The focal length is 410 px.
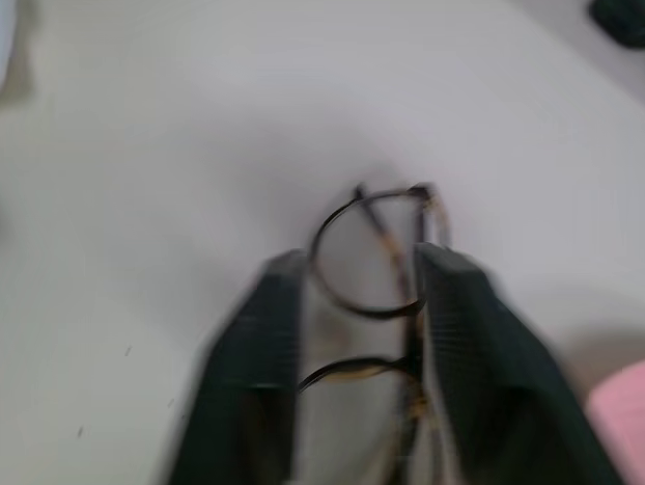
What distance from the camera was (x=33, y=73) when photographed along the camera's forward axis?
15.9 centimetres

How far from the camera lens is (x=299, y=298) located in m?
0.080

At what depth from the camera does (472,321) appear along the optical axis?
0.069m

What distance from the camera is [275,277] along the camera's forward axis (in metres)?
0.081

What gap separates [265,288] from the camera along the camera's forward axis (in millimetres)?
78

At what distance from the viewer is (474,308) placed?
2.76 inches
